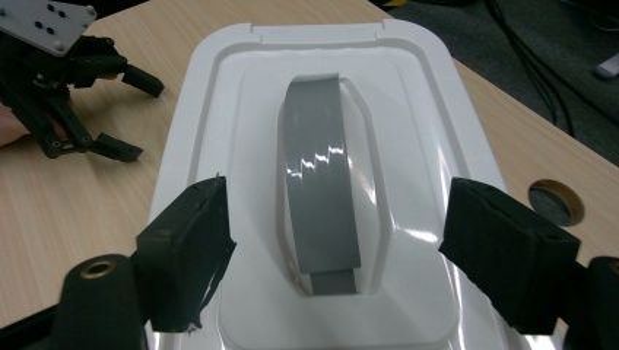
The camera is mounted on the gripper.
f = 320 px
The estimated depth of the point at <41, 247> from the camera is 0.27 m.
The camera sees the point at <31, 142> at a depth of 0.33 m.
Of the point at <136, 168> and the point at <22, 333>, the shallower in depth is the point at <22, 333>.
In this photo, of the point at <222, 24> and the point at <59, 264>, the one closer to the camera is the point at <59, 264>.
